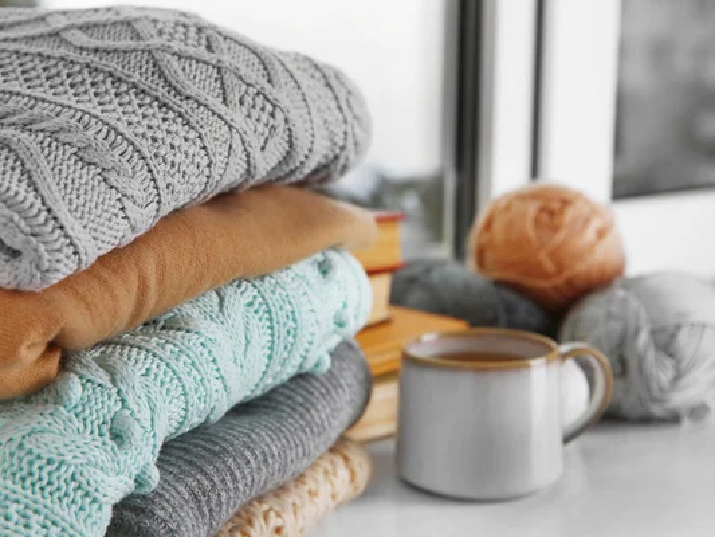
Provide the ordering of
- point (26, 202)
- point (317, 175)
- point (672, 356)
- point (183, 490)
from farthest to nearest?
point (672, 356) → point (317, 175) → point (183, 490) → point (26, 202)

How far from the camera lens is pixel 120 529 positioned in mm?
326

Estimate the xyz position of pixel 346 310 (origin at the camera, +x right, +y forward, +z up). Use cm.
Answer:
(-1, 46, -2)

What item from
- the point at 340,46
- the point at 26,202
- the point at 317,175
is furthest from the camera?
the point at 340,46

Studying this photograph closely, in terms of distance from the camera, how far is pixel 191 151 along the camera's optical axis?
0.34m

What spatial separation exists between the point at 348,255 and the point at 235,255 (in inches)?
4.3

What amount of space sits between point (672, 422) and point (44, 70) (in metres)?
0.43

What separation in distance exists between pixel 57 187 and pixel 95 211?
0.01 m

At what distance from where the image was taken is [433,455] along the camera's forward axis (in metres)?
0.47

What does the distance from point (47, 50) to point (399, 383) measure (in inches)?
10.0

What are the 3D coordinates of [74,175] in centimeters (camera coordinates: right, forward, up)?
(-9, 30, 3)

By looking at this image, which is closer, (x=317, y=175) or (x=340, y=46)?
(x=317, y=175)

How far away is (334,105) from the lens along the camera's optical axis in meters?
0.42

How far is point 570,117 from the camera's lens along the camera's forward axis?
0.87 meters

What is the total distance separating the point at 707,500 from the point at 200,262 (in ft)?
0.95

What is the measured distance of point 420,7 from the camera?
838 mm

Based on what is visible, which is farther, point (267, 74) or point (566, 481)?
point (566, 481)

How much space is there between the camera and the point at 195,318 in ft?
1.19

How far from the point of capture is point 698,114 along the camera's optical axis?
3.30 ft

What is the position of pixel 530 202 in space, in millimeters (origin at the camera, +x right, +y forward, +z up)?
(120, 669, 46)

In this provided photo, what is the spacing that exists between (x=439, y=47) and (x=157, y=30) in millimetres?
516

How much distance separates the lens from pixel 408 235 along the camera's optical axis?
0.85 meters

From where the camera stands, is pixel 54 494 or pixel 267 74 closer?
pixel 54 494
